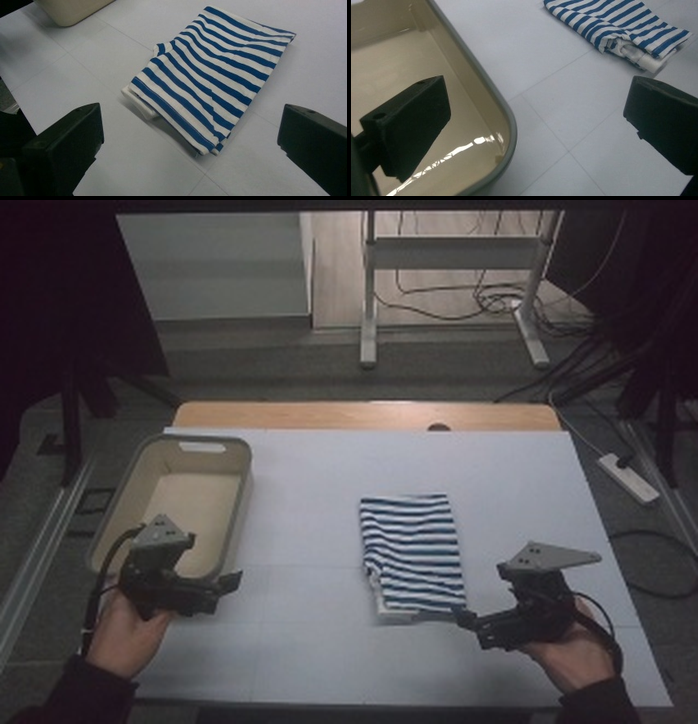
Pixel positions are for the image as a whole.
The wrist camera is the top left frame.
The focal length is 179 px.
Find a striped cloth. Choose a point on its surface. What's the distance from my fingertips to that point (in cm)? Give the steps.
Where the fingertips would meet: pixel (187, 108), depth ≈ 11.2 cm
Striped cloth: pixel (213, 77), depth ≈ 22.8 cm
Forward = object depth − fingertip depth = 22.8 − 11.2 = 11.6 cm
Right of the fingertips ≈ 4.2 cm
Down from the fingertips ≈ -3.3 cm
Straight-line distance = √(forward² + right² + down²) = √(11.6² + 4.2² + (-3.3)²) = 12.8 cm
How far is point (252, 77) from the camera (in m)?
0.211
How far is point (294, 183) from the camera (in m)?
0.168
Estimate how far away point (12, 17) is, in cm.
40.2
